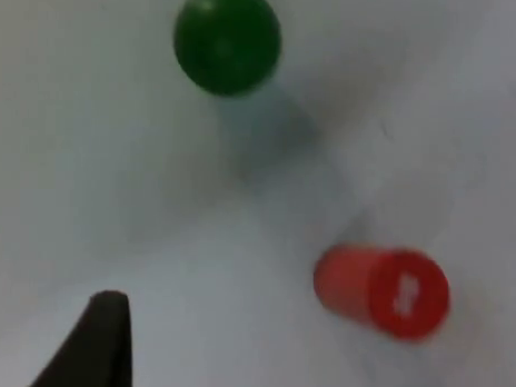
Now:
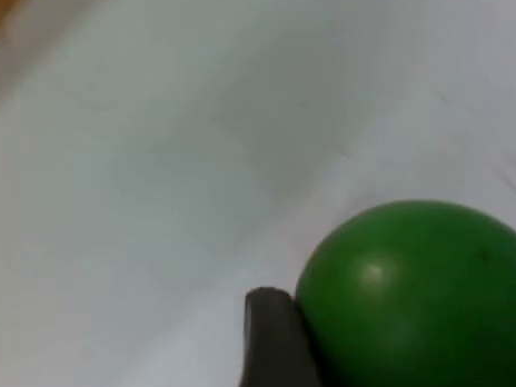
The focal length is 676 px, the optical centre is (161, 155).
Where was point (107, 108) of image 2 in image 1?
[105, 10]
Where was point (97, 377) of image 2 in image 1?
[26, 329]
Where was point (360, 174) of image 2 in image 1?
[390, 151]
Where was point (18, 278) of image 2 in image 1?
out of view
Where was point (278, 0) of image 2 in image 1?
out of view
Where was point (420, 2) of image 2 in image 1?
out of view
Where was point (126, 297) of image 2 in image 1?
[81, 240]
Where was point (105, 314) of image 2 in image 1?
[51, 255]
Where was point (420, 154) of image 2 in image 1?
[465, 142]
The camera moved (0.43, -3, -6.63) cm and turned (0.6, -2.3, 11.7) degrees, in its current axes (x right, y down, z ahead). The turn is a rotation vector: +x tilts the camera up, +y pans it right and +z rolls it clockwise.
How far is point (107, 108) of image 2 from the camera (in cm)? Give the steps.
In image 1: (105, 10)
Lens distortion: small
Corrected for the turn = (105, 10) rotated by (-0.6, 2.3, -11.7) degrees = (105, 29)
Shift in y = 29 - 108 = -79 px
Pixels from centre = 29 - 155 = -126 px
Depth = (focal length * move down - pixels from centre * move ahead) / shift = (676 * (-3) - (-126) * (-6.63)) / (-79) = (-2028 - 835.38) / (-79) = -2863.38 / (-79) = 36.2 cm
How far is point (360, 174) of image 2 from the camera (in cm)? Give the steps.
In image 1: (390, 151)
Lens distortion: small
Corrected for the turn = (390, 151) rotated by (-0.6, 2.3, -11.7) degrees = (415, 108)
Shift in y = 108 - 174 = -66 px
Pixels from centre = 108 - 155 = -47 px
Depth = (focal length * move down - pixels from centre * move ahead) / shift = (676 * (-3) - (-47) * (-6.63)) / (-66) = (-2028 - 311.61) / (-66) = -2339.61 / (-66) = 35.4 cm
